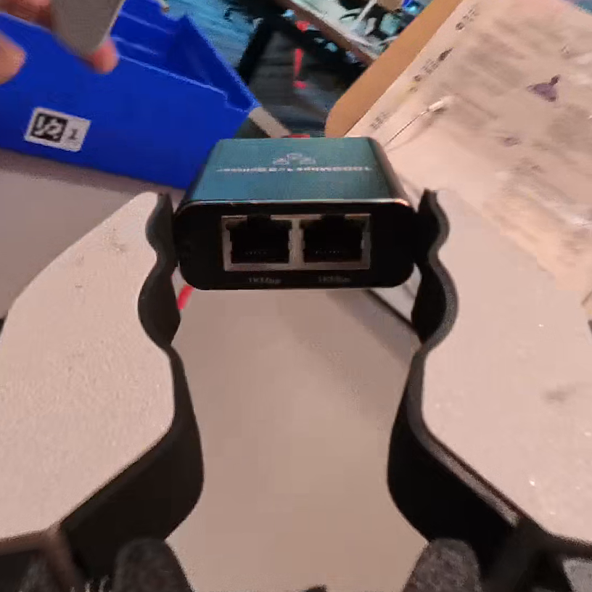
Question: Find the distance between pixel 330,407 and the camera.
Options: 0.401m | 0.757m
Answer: 0.401m

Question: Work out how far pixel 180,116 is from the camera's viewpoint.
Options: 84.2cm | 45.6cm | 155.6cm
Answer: 45.6cm

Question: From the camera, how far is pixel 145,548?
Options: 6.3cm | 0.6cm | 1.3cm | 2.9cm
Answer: 6.3cm

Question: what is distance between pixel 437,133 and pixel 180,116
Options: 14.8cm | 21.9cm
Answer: 21.9cm

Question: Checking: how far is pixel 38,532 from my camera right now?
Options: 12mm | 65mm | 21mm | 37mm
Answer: 65mm

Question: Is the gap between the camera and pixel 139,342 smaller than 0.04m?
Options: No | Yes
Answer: No

